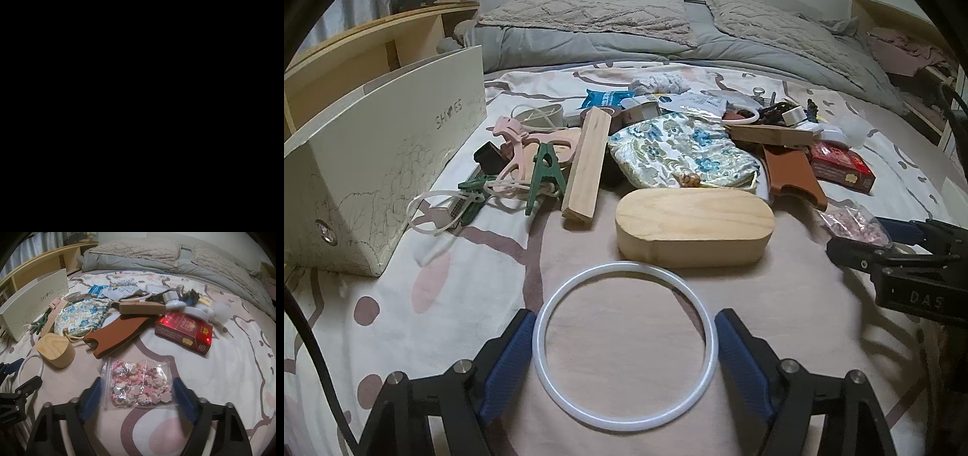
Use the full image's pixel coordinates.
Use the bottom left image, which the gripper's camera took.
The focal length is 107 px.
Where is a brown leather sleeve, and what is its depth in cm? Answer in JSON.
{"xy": [117, 335], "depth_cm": 13.1}
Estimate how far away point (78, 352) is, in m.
0.138
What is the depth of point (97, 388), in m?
0.093
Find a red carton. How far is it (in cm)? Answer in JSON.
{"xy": [183, 332], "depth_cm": 13.5}
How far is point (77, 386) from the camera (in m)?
0.106
